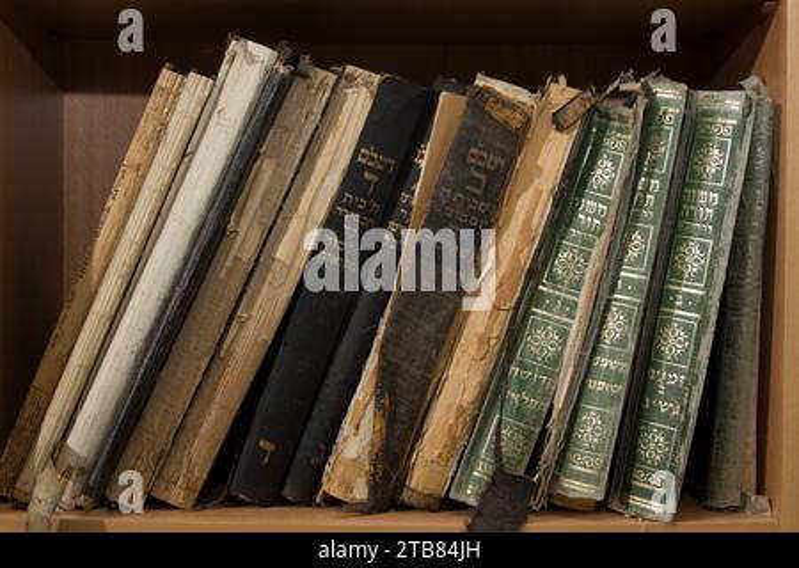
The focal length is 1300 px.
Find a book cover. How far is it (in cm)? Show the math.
Position in the image: (166, 260)
Edges: (70, 476), (261, 47)
Apparent span = sqrt((261 - 70)**2 + (476 - 47)**2) = 470 px
Real span ~ 31.9 cm
Distance = focal length * real span / apparent span = 1300 * 31.9 / 470 = 88.2 cm
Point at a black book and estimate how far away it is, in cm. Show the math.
Position in the image: (192, 274)
Edges: (89, 501), (288, 50)
Apparent span = sqrt((288 - 89)**2 + (501 - 50)**2) = 493 px
Real span ~ 33.2 cm
Distance = focal length * real span / apparent span = 1300 * 33.2 / 493 = 87.5 cm
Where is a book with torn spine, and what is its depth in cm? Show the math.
Position in the image: (228, 272)
Edges: (114, 499), (320, 70)
Apparent span = sqrt((320 - 114)**2 + (499 - 70)**2) = 476 px
Real span ~ 32.5 cm
Distance = focal length * real span / apparent span = 1300 * 32.5 / 476 = 88.8 cm
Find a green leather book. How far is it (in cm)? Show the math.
Position in the image: (684, 311)
Edges: (645, 517), (734, 91)
Apparent span = sqrt((734 - 645)**2 + (517 - 91)**2) = 435 px
Real span ~ 29.4 cm
Distance = focal length * real span / apparent span = 1300 * 29.4 / 435 = 87.9 cm
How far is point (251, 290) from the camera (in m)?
0.894
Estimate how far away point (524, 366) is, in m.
0.879
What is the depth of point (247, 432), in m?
0.901
